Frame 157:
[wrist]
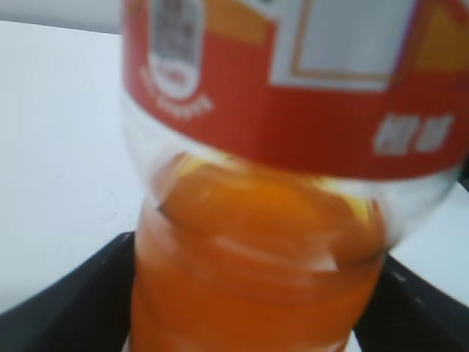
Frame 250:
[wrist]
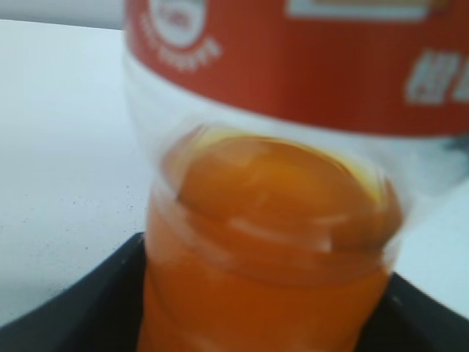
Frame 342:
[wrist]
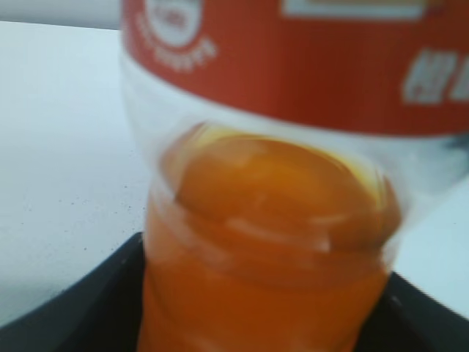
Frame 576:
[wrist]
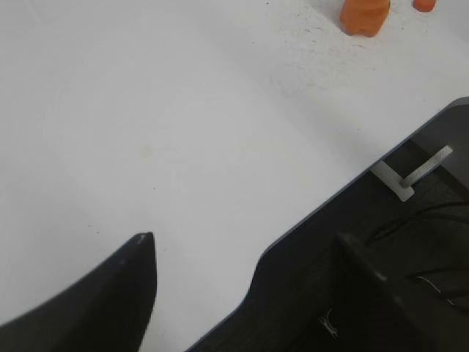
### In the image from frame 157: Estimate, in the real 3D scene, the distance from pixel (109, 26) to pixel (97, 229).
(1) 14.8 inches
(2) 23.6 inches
(1) 14.8 inches

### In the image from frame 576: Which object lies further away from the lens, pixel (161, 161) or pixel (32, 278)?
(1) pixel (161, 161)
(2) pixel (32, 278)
(1) pixel (161, 161)

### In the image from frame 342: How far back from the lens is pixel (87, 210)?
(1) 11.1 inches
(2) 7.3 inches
(2) 7.3 inches

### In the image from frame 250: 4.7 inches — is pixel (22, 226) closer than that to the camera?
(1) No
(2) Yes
(1) No

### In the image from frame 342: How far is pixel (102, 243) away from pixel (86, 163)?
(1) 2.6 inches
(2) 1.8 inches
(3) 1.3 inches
(1) 2.6 inches

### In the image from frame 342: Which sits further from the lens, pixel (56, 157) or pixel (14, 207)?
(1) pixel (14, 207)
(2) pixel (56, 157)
(2) pixel (56, 157)

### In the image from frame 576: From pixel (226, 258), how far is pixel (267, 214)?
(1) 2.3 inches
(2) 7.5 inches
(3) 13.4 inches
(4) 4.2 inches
(1) 2.3 inches

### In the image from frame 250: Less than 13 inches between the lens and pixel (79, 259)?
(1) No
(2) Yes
(2) Yes

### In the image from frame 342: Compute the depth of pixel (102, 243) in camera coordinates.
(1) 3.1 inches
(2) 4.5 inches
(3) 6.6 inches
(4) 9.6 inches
(3) 6.6 inches

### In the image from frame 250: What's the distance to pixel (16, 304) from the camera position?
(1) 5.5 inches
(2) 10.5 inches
(1) 5.5 inches

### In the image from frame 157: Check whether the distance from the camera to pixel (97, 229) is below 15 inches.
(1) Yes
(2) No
(1) Yes

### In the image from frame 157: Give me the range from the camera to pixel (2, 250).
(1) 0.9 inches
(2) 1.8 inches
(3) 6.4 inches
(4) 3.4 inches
(3) 6.4 inches

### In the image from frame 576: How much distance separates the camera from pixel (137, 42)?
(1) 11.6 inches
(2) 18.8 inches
(2) 18.8 inches

